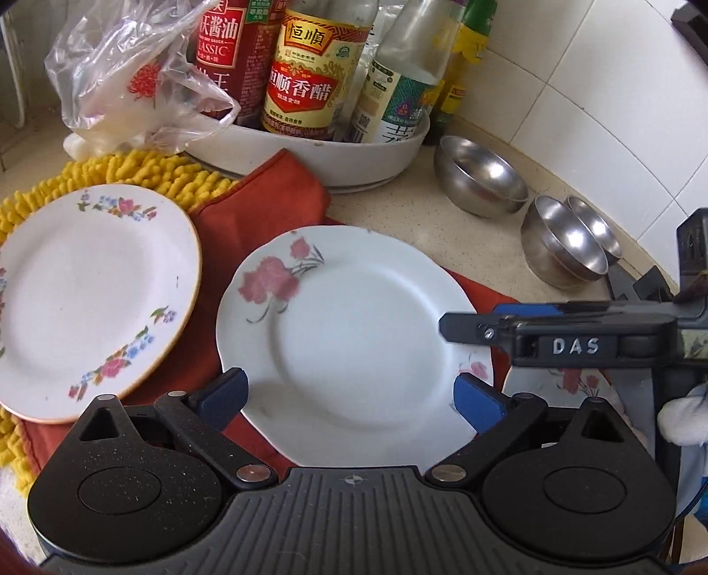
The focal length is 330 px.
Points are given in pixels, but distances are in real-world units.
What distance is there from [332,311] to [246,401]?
0.09m

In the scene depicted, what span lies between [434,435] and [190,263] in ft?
0.57

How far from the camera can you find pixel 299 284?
0.21 metres

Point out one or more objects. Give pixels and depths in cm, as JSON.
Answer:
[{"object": "plastic bag", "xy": [142, 74], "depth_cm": 16.0}, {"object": "gold-rimmed flowered plate", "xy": [89, 292], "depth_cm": 15.6}, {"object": "yellow mat", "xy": [145, 173], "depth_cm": 21.0}, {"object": "red cloth", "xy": [270, 208], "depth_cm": 22.9}]

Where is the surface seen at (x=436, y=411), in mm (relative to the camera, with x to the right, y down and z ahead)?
(50, 67, 190)

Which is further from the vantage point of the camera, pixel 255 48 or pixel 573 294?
pixel 573 294

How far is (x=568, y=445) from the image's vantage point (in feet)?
0.20

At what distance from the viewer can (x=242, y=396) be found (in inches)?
5.33

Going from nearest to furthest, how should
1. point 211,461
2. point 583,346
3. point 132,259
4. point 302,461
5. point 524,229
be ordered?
point 211,461 < point 583,346 < point 302,461 < point 132,259 < point 524,229

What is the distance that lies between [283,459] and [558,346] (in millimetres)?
147

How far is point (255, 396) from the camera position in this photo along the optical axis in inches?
6.24

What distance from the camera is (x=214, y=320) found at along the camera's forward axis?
17.6cm

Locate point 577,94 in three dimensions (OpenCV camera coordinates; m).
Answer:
(0.331, -0.306, 0.338)

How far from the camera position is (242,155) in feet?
0.77

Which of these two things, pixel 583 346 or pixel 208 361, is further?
pixel 208 361

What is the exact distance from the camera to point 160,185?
8.66 inches

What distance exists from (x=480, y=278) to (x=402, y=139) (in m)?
0.14

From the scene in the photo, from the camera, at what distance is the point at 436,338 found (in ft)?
0.73
